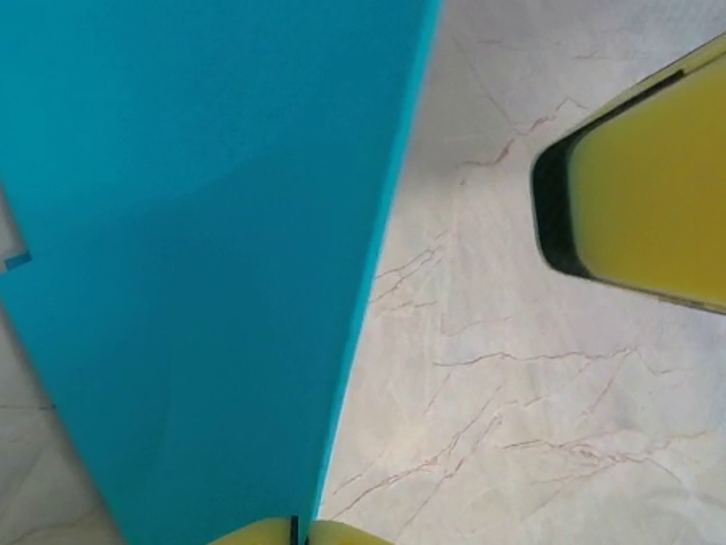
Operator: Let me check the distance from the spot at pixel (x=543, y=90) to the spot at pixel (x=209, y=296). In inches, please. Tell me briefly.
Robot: ~6.0 inches
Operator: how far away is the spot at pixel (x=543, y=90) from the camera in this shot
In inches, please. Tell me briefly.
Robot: Maybe 8.1 inches.
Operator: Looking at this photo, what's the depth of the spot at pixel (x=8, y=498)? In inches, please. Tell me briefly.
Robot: Roughly 3.3 inches from the viewpoint.
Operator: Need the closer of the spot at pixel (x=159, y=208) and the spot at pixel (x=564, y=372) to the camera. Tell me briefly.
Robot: The nearer one is the spot at pixel (x=159, y=208).
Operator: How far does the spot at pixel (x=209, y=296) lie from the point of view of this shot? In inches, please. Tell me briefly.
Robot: Its depth is about 3.5 inches.
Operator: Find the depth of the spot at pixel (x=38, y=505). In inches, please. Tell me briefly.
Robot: Its depth is about 3.4 inches.
